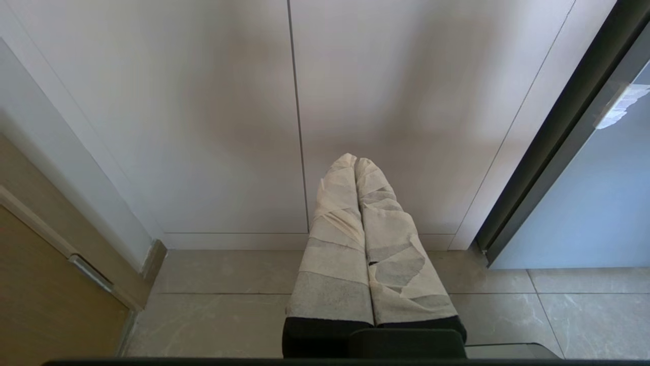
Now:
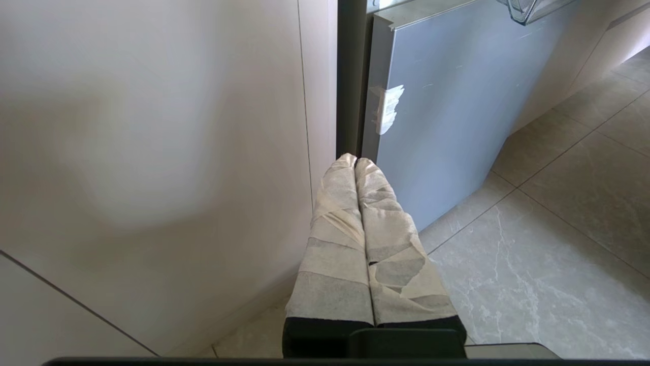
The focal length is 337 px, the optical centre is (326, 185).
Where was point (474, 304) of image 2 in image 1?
[547, 312]
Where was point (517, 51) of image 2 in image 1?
out of view
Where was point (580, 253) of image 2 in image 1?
out of view
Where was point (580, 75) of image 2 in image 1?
out of view
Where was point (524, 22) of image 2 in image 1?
out of view
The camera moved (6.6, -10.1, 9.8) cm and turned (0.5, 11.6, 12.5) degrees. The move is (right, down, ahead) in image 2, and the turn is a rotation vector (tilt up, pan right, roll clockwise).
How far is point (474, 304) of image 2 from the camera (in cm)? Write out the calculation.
Same point in image 1: (547, 312)
Lens distortion: small
Corrected for the turn = (547, 312) rotated by (-0.5, -11.6, -12.5) degrees = (480, 263)
Disparity in y = 263 − 304 = -41 px
Pixels from centre = 263 − 185 = 78 px
Depth = (focal length × move down − pixels from centre × move ahead) ÷ disparity = (337 × (-10.1) − 78 × 9.8) ÷ (-41) = (-3403.7 − 764.4) ÷ (-41) = -4168.1 ÷ (-41) = 101.7 cm
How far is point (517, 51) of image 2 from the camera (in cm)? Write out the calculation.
Same point in image 1: out of view, so can't triangulate
Estimated depth ≈ 73.3 cm
